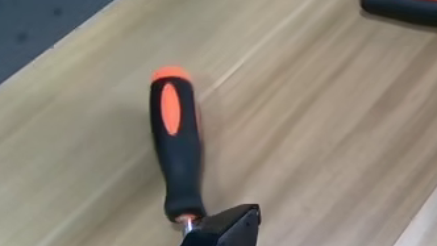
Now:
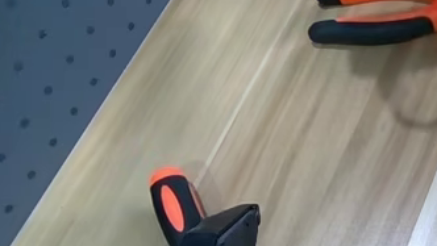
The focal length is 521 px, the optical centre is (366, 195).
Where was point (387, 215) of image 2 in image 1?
[398, 184]
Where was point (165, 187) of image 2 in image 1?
[169, 86]
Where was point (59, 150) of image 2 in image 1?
[62, 23]
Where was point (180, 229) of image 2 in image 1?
[173, 134]
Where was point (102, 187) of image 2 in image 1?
[95, 74]
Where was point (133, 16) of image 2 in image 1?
out of view
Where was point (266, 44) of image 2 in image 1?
out of view
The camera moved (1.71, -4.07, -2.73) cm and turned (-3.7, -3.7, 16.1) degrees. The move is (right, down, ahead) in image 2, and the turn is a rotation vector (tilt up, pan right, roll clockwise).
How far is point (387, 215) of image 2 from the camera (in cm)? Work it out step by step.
Same point in image 1: (398, 184)
Lens distortion: small
Without the rotation = (398, 184) rotated by (3.7, 3.7, -16.1) degrees = (423, 137)
Disparity in y = 137 - 215 = -78 px
Pixels from centre = 137 - 195 = -58 px
Depth = (focal length · move down - pixels from centre · move ahead) / disparity = (521 · (-4.07) - (-58) · (-2.73)) / (-78) = (-2120.47 - 158.34) / (-78) = -2278.81 / (-78) = 29.2 cm
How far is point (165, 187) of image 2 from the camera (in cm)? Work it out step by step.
Same point in image 1: (169, 86)
Lens distortion: small
Without the rotation = (169, 86) rotated by (3.7, 3.7, -16.1) degrees = (177, 108)
Disparity in y = 108 - 187 = -79 px
Pixels from centre = 108 - 195 = -87 px
Depth = (focal length · move down - pixels from centre · move ahead) / disparity = (521 · (-4.07) - (-87) · (-2.73)) / (-79) = (-2120.47 - 237.51) / (-79) = -2357.98 / (-79) = 29.8 cm
